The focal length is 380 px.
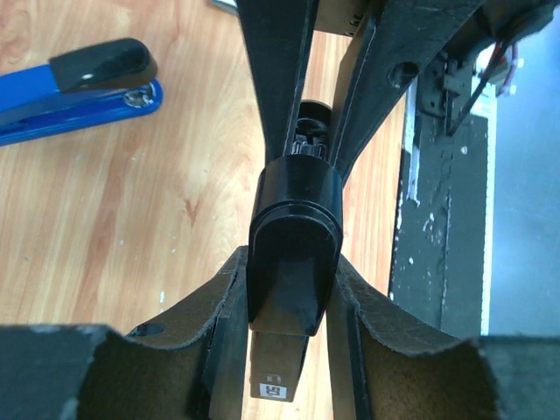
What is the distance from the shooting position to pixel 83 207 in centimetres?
29.8

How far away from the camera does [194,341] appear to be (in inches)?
2.46

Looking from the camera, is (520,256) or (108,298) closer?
(108,298)

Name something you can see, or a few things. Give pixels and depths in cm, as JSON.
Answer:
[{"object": "blue stapler", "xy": [39, 92], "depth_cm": 25.4}]

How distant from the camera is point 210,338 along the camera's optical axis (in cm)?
7.2

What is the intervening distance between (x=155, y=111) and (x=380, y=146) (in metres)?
0.226

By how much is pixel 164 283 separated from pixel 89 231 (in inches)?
2.73

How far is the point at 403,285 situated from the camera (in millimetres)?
380

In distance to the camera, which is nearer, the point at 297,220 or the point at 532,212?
the point at 297,220

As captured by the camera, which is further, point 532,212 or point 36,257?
point 532,212

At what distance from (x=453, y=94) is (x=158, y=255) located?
0.366 m

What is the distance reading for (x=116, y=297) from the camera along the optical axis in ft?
0.968

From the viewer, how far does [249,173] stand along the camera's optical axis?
0.347 metres

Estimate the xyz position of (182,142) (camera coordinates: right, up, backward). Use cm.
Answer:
(-8.4, 5.9, -33.1)

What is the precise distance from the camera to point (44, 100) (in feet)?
0.842

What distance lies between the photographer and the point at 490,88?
18.32 inches

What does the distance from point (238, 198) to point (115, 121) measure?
119mm

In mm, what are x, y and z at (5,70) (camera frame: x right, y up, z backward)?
(-210, 107, -295)
